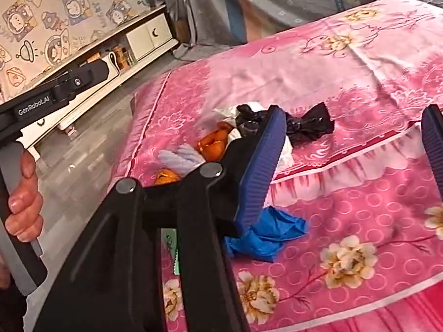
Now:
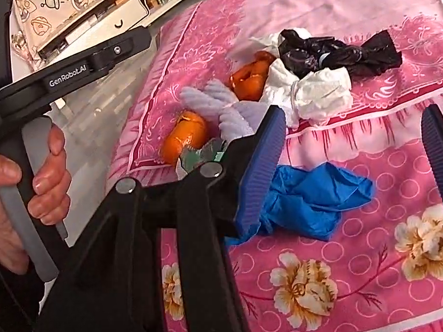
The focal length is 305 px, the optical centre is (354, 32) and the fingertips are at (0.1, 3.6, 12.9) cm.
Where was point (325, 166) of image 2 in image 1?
[268, 209]
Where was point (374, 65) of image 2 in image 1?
[309, 133]
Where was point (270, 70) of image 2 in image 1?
[228, 137]
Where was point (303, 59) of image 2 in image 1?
[254, 129]
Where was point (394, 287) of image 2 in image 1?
[318, 293]
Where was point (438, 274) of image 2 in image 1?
[350, 284]
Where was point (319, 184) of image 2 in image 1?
[265, 222]
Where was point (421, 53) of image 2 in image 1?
[352, 120]
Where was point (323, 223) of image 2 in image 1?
[270, 249]
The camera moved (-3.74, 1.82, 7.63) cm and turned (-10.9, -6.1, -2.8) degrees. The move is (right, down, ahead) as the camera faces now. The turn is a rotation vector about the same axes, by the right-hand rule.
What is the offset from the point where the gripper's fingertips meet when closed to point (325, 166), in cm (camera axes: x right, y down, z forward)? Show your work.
In image 1: (268, 209)
Lens distortion: too large to triangulate
Depth by eye ≈ 18.9 cm
Right of the camera ≈ -2.0 cm
Down from the camera ≈ 8.9 cm
From the fingertips = (right, down, depth) − fingertips = (-2.0, 8.9, 18.9) − (0.1, 3.6, 12.9) = (-2.1, 5.3, 6.0) cm
If I closed now, would that point be between the fingertips? no
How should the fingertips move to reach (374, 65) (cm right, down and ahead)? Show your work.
In image 1: (309, 133)
Lens distortion: too large to triangulate
Depth by eye ≈ 28.7 cm
Right of the camera = (x − centre x) × depth / focal length = (374 − 354) × 28.7 / 305 = 1.9 cm
Down from the camera = (y − centre y) × depth / focal length = (65 − 32) × 28.7 / 305 = 3.1 cm
From the fingertips = (right, down, depth) − fingertips = (1.9, 3.1, 28.7) − (0.1, 3.6, 12.9) = (1.8, -0.5, 15.8) cm
If I closed now, would that point be between the fingertips? no
